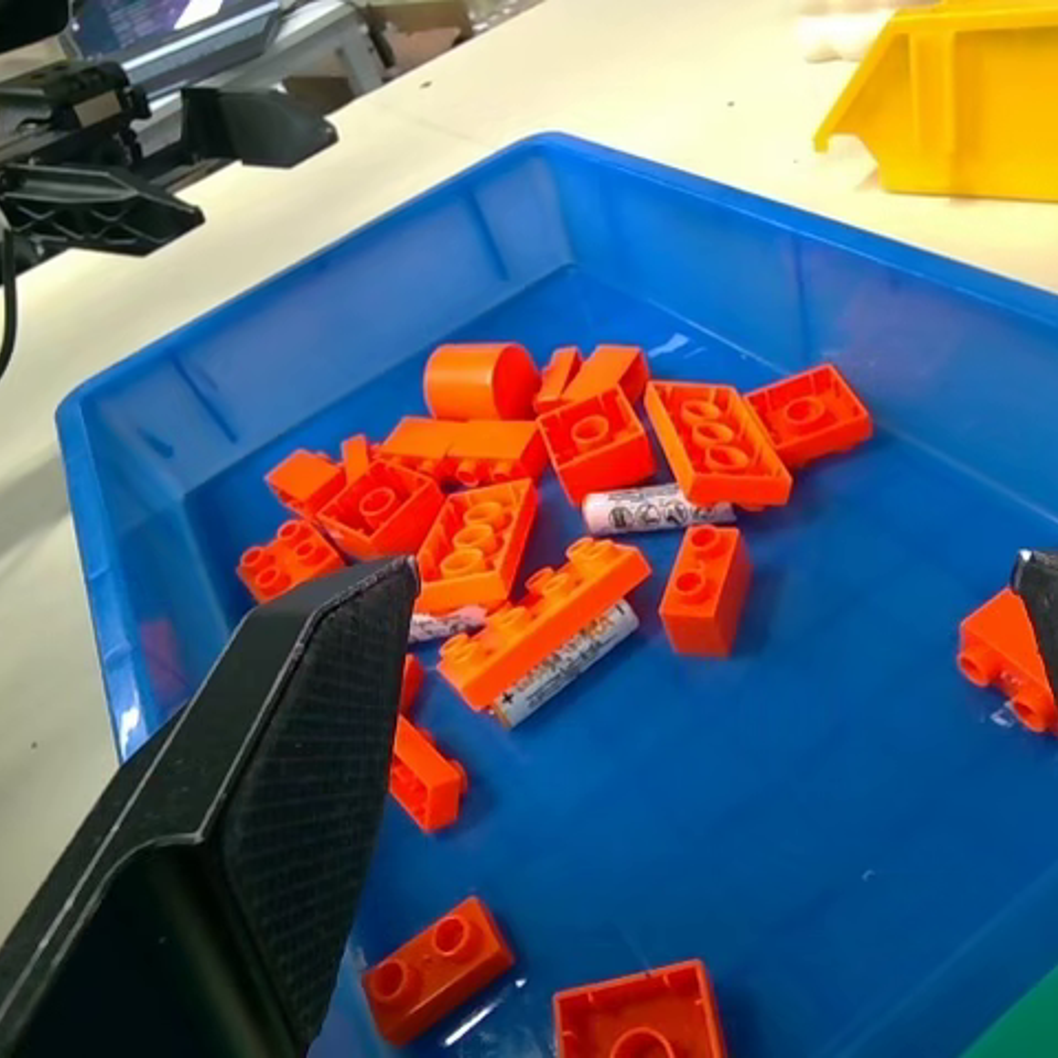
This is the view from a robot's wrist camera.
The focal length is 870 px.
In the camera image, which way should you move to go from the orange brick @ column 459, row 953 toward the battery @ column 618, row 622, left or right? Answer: right
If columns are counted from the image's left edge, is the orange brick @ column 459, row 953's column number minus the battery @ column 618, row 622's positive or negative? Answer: negative
